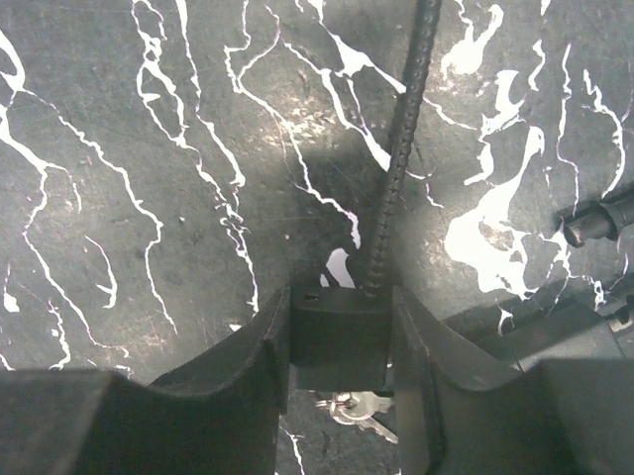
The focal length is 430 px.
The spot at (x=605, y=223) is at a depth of 0.127m.
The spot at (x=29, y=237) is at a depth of 0.157m.
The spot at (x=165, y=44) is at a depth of 0.133m.
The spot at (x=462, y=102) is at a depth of 0.129m.
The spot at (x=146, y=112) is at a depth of 0.139m.
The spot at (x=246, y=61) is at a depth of 0.132m.
